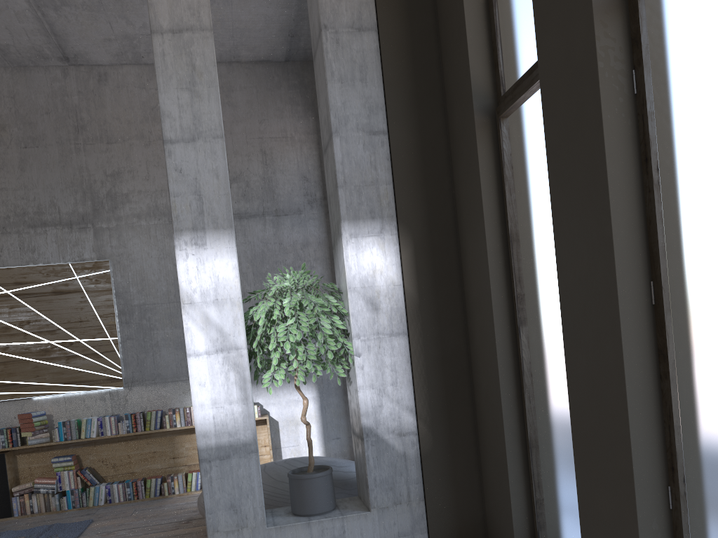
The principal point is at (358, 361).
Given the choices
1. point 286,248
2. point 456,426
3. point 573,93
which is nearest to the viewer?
point 573,93

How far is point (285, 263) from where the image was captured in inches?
301

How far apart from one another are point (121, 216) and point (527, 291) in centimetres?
530

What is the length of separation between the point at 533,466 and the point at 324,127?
2.85 m

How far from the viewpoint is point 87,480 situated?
701cm

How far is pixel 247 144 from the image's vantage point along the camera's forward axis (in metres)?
7.54

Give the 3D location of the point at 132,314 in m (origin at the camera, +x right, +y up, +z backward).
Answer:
(-2.71, 0.56, -7.33)

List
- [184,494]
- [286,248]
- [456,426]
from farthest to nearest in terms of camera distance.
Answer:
[286,248] → [184,494] → [456,426]

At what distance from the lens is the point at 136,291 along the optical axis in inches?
289

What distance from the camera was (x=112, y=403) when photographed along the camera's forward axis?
24.0ft

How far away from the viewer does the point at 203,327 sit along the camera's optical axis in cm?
418

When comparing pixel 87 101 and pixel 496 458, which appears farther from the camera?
pixel 87 101

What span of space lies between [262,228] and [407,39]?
11.8ft

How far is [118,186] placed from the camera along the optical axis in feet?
23.9

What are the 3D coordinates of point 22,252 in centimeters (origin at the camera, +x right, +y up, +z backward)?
(-388, 126, -710)

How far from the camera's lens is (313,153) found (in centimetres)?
769

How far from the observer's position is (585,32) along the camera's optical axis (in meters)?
2.69

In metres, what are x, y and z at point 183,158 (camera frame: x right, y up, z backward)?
(-1.18, 1.37, -4.14)

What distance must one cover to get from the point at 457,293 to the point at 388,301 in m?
0.52

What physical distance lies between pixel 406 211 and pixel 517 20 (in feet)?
4.44

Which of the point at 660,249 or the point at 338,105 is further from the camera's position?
the point at 338,105

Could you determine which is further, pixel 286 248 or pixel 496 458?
pixel 286 248

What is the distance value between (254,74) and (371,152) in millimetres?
4022
